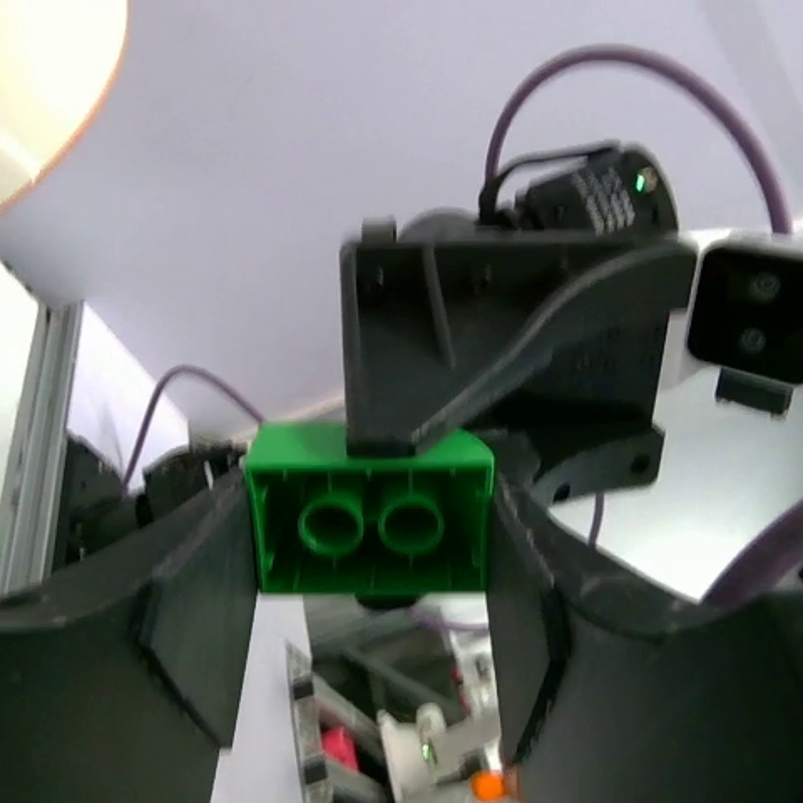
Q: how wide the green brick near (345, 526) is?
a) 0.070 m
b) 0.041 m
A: b
